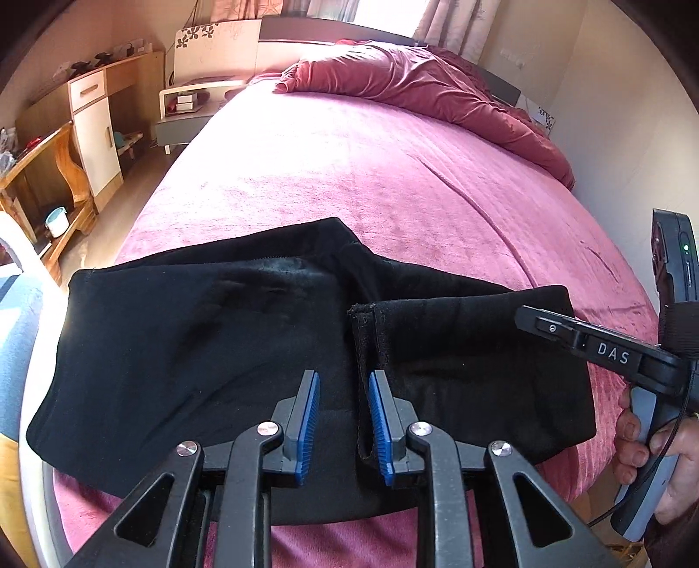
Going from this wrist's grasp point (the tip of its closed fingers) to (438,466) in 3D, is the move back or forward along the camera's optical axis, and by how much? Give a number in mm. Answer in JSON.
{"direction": "back", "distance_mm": 72}

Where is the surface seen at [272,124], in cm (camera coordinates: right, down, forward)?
(-17.1, -43.6, 52.5)

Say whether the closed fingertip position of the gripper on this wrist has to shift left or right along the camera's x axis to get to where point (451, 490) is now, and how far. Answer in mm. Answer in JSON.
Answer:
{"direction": "right", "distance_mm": 26}

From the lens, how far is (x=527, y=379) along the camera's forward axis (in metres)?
0.236

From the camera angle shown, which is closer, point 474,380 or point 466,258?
point 474,380

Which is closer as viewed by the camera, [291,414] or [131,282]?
[291,414]

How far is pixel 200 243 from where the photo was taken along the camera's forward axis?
28.8cm

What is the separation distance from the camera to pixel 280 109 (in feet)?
1.978

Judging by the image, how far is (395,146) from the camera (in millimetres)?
548

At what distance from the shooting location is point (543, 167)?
1.017 metres

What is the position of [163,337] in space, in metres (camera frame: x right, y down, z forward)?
(-0.155, 0.028, 0.192)

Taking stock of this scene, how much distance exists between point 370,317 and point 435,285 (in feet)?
0.290

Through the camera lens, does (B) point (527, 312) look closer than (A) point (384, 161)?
Yes

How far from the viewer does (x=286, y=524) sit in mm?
146

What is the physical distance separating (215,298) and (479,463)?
22.4 cm

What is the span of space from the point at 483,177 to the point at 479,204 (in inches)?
8.22

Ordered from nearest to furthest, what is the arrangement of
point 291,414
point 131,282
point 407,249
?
point 291,414, point 131,282, point 407,249

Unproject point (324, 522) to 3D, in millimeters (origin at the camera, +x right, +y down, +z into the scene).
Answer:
(-14, 161, 151)

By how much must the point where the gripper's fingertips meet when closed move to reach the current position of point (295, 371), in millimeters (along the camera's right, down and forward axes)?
(-38, 17, 75)

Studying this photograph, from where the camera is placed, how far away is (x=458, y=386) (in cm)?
22.3

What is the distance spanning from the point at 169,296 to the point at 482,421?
31.1 centimetres

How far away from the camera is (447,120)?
89.0cm

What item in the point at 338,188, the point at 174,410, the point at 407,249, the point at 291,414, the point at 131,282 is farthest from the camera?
the point at 338,188

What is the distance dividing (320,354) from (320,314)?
0.036m

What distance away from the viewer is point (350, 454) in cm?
17.8

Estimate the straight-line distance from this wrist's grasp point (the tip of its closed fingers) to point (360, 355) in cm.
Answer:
9.0

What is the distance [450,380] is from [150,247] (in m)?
0.377
